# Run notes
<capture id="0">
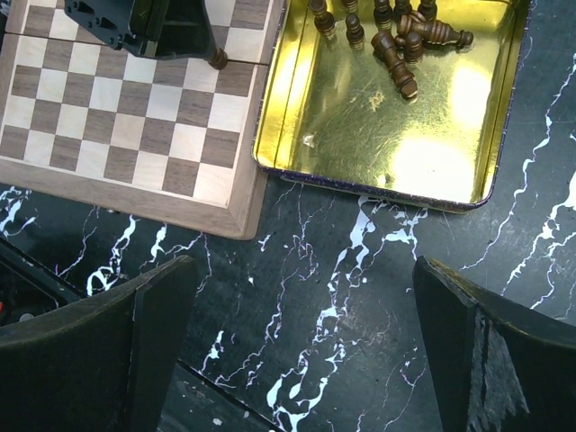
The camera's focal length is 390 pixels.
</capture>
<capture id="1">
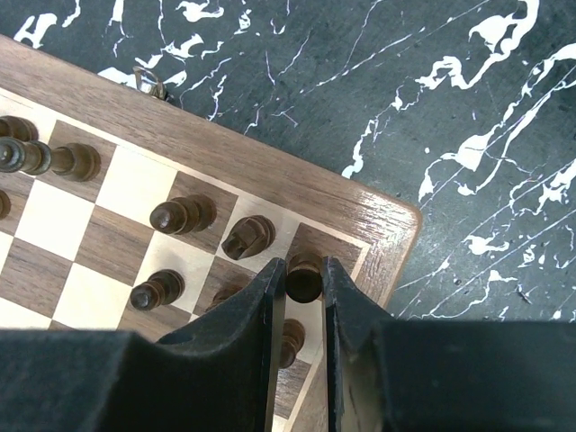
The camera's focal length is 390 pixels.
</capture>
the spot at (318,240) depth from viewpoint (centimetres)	18
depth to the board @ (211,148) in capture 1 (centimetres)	18
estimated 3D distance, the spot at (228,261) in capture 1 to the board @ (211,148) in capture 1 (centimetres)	5
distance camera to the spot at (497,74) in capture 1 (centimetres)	19
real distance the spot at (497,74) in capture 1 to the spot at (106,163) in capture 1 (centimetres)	20
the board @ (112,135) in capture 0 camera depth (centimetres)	36
